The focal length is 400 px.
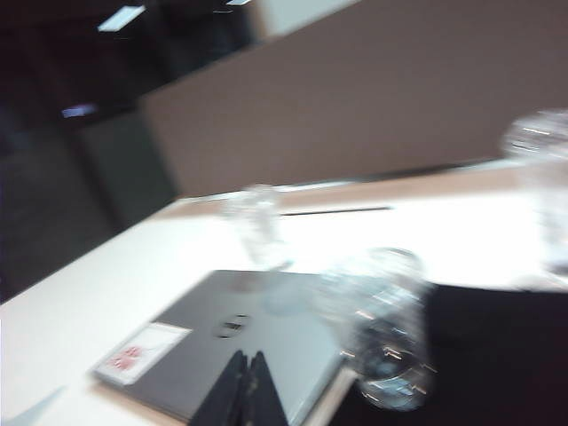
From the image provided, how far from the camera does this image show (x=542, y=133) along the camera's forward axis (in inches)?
13.86

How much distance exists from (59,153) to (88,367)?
104.14 inches

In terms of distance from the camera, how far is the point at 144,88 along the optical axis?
328.4cm

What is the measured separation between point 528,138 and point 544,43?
0.963ft

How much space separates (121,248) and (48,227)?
79.57 inches

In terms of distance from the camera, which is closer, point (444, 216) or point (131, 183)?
point (444, 216)

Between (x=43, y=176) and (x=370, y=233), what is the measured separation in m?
2.736

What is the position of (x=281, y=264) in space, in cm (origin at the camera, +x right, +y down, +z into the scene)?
(-1.1, 7.9, 60.1)

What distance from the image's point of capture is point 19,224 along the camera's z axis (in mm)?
2593

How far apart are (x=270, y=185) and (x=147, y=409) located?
632 millimetres

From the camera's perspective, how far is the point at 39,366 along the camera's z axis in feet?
2.033

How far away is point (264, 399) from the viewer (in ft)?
0.261

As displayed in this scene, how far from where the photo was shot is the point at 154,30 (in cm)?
336.8

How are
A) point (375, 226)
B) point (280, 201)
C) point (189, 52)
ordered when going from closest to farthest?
point (375, 226) < point (280, 201) < point (189, 52)

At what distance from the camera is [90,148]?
2947 mm

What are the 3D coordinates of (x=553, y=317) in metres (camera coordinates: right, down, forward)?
(0.227, 0.091, 0.347)

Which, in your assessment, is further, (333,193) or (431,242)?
(333,193)

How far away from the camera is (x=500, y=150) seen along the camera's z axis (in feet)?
2.166

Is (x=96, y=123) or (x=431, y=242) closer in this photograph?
(x=431, y=242)

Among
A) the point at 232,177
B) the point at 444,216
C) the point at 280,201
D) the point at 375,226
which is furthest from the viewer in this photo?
the point at 232,177

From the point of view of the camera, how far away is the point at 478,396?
30.4cm

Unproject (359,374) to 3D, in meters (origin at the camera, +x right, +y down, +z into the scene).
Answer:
(0.055, 0.126, 0.313)

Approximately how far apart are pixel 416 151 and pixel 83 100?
112.13 inches
